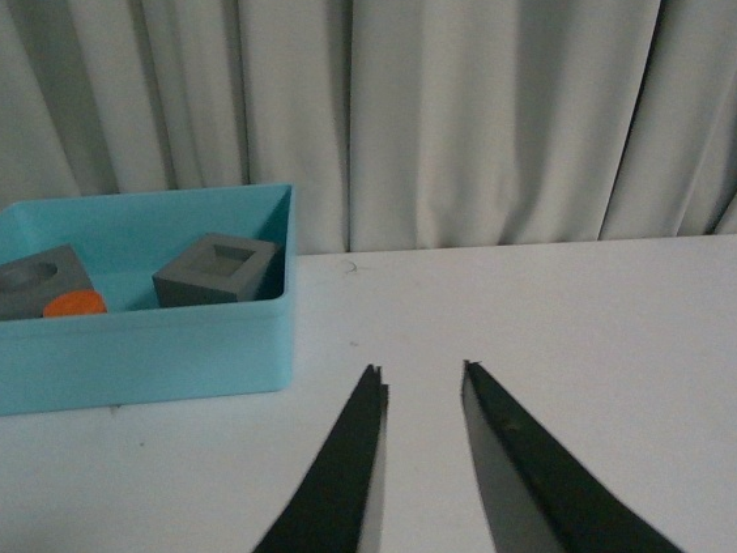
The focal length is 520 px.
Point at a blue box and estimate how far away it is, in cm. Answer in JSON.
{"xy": [141, 351], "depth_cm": 41.2}
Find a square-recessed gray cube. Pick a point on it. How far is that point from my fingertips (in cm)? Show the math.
Where the fingertips would meet: pixel (399, 375), depth ≈ 10.0 cm
Square-recessed gray cube: pixel (222, 268), depth ≈ 49.8 cm
Forward = object depth - fingertip depth = 49.8 - 10.0 = 39.8 cm
Right of the fingertips ≈ -13.8 cm
Down from the fingertips ≈ -1.3 cm
Total distance = √(forward² + right² + down²) = √(39.8² + (-13.8)² + (-1.3)²) = 42.1 cm
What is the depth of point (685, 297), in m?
0.57
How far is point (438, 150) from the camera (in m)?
0.60
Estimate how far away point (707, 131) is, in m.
0.57
